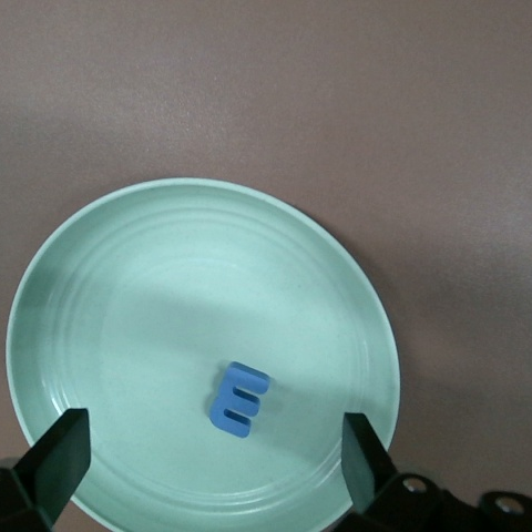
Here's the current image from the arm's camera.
**Question:** what move, relative to the hand itself, reaches the mint-green plate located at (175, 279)
**Answer:** 2.6 cm left; 5.1 cm up; 6.9 cm forward

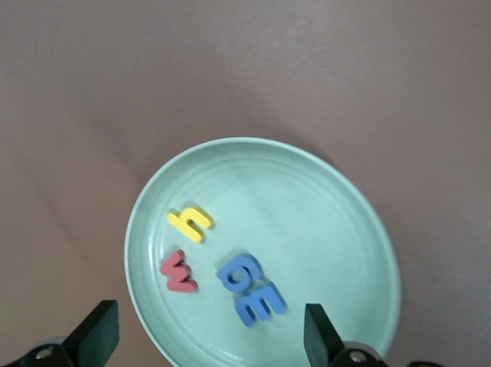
**Question:** what move, relative to the hand itself, reaches the mint-green plate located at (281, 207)
**Answer:** 4.6 cm right; 5.0 cm up; 7.0 cm forward

